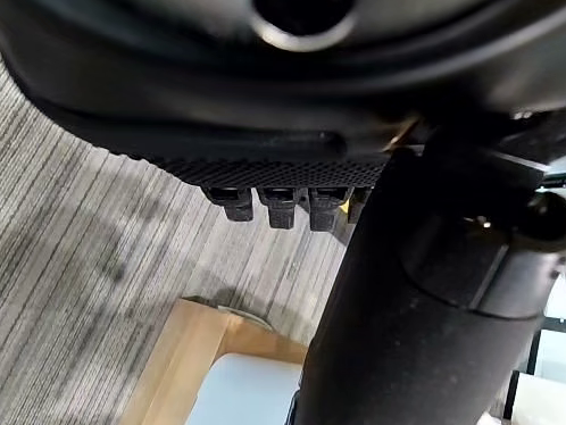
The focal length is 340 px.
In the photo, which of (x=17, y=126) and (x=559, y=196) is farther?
(x=17, y=126)

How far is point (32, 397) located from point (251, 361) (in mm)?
309

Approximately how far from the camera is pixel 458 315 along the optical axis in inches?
2.44

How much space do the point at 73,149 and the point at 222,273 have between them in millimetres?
303

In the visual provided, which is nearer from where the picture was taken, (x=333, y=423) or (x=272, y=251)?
(x=333, y=423)

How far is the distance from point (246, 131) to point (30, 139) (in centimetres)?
54.0

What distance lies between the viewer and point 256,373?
40.2 cm

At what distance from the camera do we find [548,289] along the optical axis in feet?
0.199

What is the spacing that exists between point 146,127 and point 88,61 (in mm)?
14

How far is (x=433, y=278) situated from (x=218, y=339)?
0.463 metres

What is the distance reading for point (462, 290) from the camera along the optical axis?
6.0 centimetres

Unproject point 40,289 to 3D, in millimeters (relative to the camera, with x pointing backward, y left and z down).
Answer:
(-484, 327, 105)

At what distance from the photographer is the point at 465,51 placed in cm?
4.6

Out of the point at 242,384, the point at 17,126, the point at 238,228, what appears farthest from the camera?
the point at 238,228

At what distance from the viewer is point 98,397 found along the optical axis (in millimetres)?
516

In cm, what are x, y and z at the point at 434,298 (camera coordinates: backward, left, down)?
(-6.2, -2.9, 1.6)

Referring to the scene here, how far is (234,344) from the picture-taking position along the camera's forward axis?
47.9cm

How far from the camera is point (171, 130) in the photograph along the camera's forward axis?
0.216 ft

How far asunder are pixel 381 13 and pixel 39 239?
1.836ft

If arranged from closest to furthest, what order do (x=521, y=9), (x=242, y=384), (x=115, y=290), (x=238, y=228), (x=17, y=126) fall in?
(x=521, y=9) → (x=242, y=384) → (x=17, y=126) → (x=115, y=290) → (x=238, y=228)

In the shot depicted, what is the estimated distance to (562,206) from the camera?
0.207 ft

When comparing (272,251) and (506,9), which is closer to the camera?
(506,9)

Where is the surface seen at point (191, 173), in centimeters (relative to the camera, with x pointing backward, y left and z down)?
(-11.1, 2.8, -1.2)
